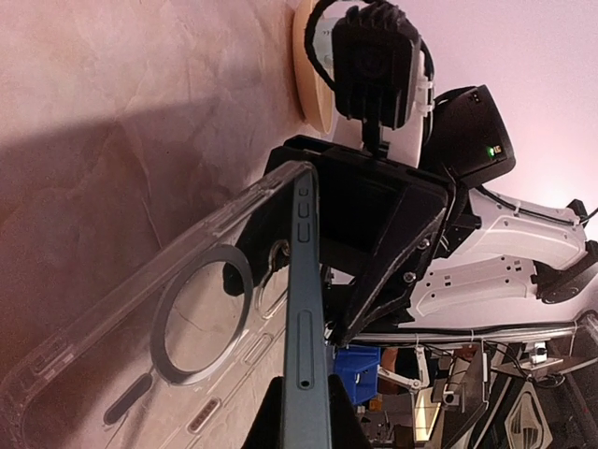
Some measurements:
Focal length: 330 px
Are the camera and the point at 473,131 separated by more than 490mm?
nope
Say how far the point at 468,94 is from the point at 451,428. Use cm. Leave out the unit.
94.8
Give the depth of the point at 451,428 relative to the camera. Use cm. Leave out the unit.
76.7
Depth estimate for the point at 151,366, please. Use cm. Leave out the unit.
11.4
